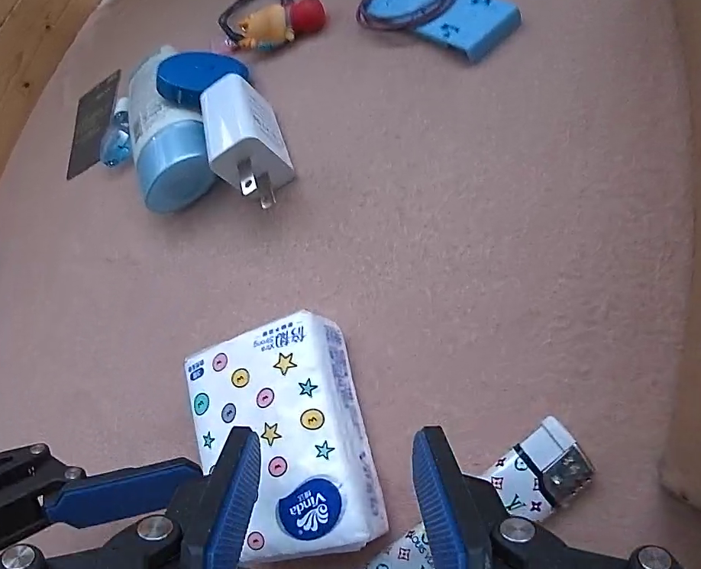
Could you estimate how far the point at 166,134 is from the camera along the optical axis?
8.11 inches

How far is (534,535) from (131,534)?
73 millimetres

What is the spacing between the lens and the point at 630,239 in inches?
5.26

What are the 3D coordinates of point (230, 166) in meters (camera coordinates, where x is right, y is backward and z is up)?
(-0.048, -0.180, 0.048)

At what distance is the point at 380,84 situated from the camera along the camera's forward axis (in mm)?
196

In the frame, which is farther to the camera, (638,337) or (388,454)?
(388,454)

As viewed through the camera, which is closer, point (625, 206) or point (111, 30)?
point (625, 206)

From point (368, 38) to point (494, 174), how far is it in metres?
0.10

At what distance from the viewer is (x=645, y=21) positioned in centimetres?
15.0

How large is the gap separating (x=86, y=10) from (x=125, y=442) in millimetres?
506

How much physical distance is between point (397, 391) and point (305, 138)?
0.12m

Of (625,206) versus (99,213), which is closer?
(625,206)

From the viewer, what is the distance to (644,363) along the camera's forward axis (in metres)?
0.12

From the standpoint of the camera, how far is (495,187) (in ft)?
0.52

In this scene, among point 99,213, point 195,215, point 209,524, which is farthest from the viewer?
point 99,213

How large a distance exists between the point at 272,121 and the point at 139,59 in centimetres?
20.0

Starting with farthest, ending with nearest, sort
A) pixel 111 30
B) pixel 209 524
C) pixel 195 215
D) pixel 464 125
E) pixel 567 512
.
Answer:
pixel 111 30 > pixel 195 215 > pixel 464 125 > pixel 567 512 > pixel 209 524

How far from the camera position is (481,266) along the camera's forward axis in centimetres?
15.2

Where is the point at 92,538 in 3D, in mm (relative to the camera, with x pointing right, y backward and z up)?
(-133, -189, -129)

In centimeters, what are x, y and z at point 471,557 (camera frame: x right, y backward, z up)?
(2.1, -6.9, -4.6)

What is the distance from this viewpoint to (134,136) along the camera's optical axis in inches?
8.78

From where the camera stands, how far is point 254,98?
0.631ft

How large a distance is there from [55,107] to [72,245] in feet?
0.67
